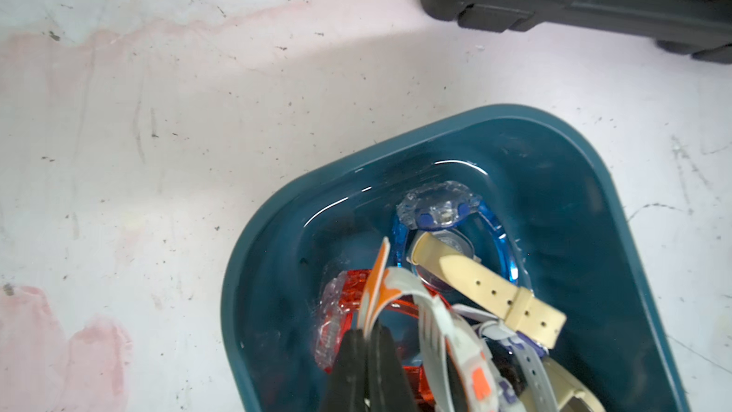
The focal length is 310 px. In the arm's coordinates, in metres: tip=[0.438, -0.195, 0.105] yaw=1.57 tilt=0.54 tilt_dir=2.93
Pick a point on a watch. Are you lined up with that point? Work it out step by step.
Watch: at (462, 368)
Going straight down, the gripper lands at: (352, 293)
Offset right in the image ≈ 0.030 m
Offset up in the image ≈ -0.006 m
Image right, in the arm's axes = (cos(yaw), sin(yaw)) = (cos(1.57), sin(1.57)) = (0.001, 1.000)
Image up, in the arm's axes = (-sin(yaw), cos(yaw)) = (-1.000, 0.001)
Move = offset right × image right + offset up × image up = 0.030 × (0.001, 1.000) + (-0.006) × (-1.000, 0.001) = (0.006, 0.030) m
New position = tip + move = (0.438, -0.195) + (0.006, 0.030) = (0.444, -0.165) m
Distance to move = √(0.006² + 0.030²) = 0.031 m
Lined up (within 0.02 m)? 0.031 ≥ 0.02, so no
